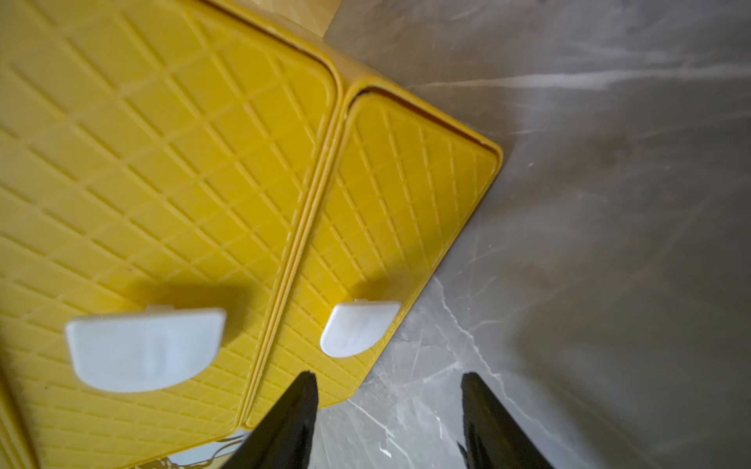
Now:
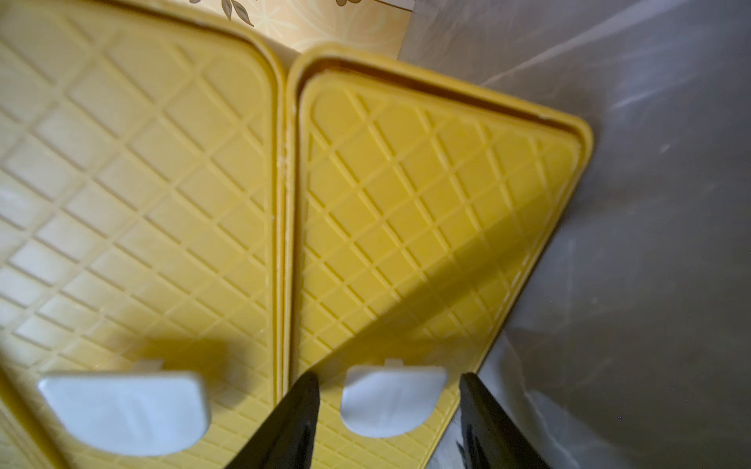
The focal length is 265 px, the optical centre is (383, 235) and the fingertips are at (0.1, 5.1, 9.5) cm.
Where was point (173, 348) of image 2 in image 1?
[188, 293]
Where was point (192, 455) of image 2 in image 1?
[171, 394]
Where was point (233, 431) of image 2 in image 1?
[218, 366]
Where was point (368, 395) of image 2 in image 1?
[345, 324]
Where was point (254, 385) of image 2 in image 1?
[251, 323]
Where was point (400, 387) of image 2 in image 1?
[368, 316]
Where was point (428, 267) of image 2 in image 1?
[400, 231]
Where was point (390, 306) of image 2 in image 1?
[369, 258]
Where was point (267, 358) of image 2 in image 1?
[268, 300]
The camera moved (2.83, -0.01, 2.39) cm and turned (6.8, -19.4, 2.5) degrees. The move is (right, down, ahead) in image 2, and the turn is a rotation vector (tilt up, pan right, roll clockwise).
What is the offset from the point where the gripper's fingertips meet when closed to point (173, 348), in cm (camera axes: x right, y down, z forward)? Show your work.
Match in image 1: (188, 293)
Lens distortion: small
Without the rotation = (188, 293) rotated by (-6.8, 19.4, -2.5) degrees = (301, 321)
Shift in x = 301 − 173 = 128 px
Pixels from centre = 301 − 383 = -82 px
Depth = (focal length × move right − pixels from centre × move ahead) / shift = (265 × 2.83 − (-82) × 2.39) / 128 = (749.95 − (-195.98)) / 128 = 945.93 / 128 = 7.4 cm
Right of the camera ≈ -5.9 cm
Down from the camera ≈ 2.9 cm
From the fingertips = (right, down, depth) − fingertips = (-5.9, 2.9, 7.4) − (0.1, 5.1, 9.5) = (-6.0, -2.2, -2.1) cm
If I closed now, would that point be between the fingertips? no
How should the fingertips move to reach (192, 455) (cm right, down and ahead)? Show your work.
Match in image 1: (171, 394)
Lens distortion: small
Without the rotation = (171, 394) rotated by (-6.8, 19.4, -2.5) degrees = (287, 413)
Shift in x = 287 − 192 = 95 px
Pixels from centre = 287 − 383 = -96 px
Depth = (focal length × move right − pixels from centre × move ahead) / shift = (265 × 2.83 − (-96) × 2.39) / 95 = (749.95 − (-229.44)) / 95 = 979.39 / 95 = 10.3 cm
Right of the camera ≈ -7.5 cm
Down from the camera ≈ 8.0 cm
From the fingertips = (right, down, depth) − fingertips = (-7.5, 8.0, 10.3) − (0.1, 5.1, 9.5) = (-7.6, 2.9, 0.8) cm
If I closed now, would that point be between the fingertips? no
